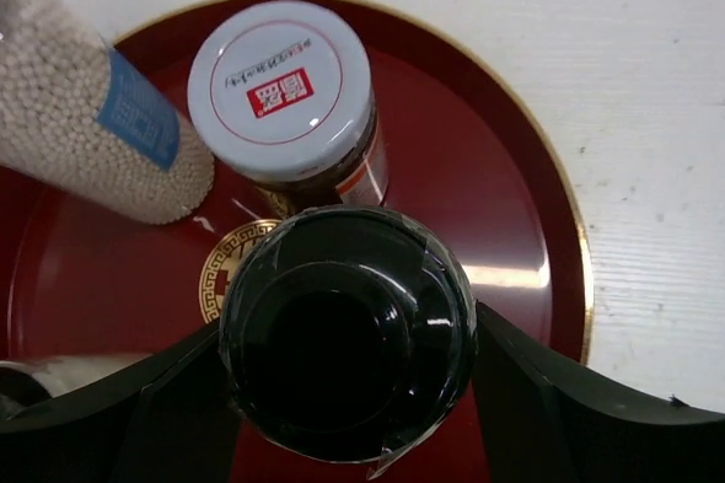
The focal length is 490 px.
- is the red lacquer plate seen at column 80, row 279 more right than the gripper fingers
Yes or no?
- No.
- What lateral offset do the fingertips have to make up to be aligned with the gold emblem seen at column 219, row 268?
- 7.4 cm to the left.
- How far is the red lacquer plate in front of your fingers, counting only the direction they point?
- 7.2 cm.
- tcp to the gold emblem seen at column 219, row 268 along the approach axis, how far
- 7.2 cm.
